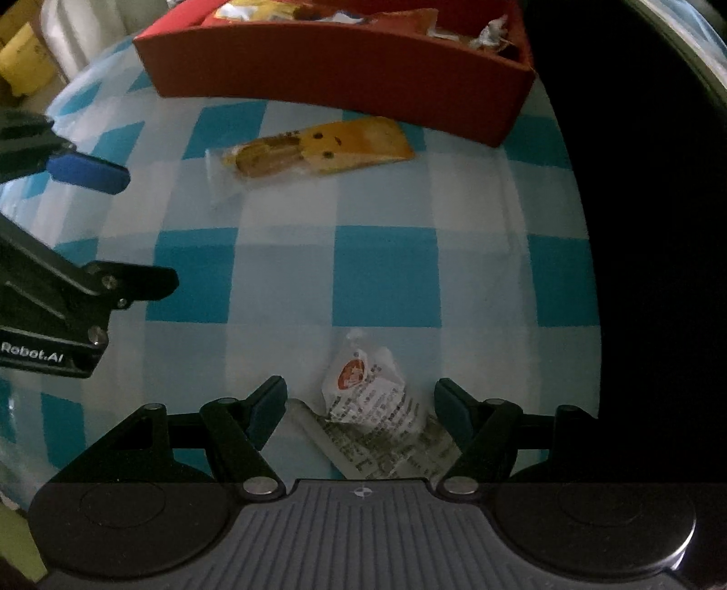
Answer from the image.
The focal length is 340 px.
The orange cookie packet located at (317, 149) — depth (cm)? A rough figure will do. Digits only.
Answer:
19
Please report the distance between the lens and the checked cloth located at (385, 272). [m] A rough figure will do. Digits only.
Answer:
0.17
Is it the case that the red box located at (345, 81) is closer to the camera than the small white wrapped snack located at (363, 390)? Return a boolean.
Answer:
false
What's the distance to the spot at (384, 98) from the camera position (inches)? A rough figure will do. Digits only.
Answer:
7
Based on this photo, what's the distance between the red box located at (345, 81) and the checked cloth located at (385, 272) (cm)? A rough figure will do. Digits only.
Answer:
13
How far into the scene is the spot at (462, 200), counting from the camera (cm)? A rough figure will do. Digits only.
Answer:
18
